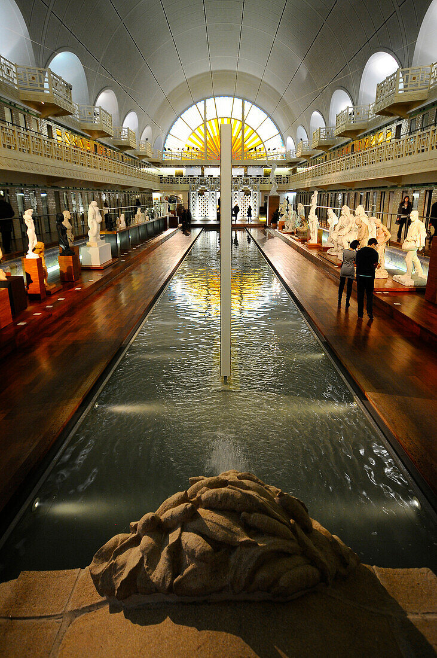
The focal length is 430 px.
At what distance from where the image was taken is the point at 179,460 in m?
3.93

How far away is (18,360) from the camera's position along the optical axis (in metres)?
6.22

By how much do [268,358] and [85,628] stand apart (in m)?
4.97

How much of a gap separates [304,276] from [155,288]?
4623 mm

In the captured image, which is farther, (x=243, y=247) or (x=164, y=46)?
(x=164, y=46)

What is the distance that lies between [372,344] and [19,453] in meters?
5.21

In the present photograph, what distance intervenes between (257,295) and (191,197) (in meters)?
33.8

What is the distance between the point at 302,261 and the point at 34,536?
14.7 m

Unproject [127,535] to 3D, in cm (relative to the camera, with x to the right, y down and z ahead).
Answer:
(-46, 105, 221)

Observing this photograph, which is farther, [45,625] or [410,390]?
[410,390]

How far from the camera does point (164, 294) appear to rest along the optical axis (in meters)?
11.0

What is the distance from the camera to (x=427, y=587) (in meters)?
2.31

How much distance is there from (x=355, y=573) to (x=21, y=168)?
12924 millimetres

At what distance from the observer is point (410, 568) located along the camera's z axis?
2473 mm

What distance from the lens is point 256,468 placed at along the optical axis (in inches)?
150

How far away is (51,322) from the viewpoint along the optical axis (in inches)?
317

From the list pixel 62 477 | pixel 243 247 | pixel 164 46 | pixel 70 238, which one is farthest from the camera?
pixel 164 46

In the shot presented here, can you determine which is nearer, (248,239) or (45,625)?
(45,625)

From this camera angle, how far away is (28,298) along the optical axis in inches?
361

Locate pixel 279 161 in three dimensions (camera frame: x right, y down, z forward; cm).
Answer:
(685, -1878, 4884)

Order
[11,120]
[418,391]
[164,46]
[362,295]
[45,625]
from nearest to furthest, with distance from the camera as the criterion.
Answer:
[45,625]
[418,391]
[362,295]
[11,120]
[164,46]

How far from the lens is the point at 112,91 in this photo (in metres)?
30.8

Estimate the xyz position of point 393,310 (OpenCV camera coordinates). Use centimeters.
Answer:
(337, -36, 839)
